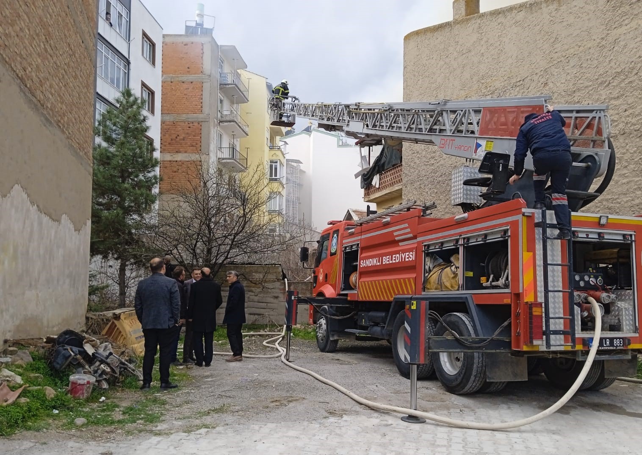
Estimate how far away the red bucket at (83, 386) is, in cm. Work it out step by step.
Opposite edges: (68, 382), (94, 382)
Physical size ≈ 30.1 cm
Size in pixels = 94 - 68 = 26 px
Focal length ≈ 580 px
Depth = focal length * physical size / size in pixels = 580 * 30.1 / 26 = 671.5 cm
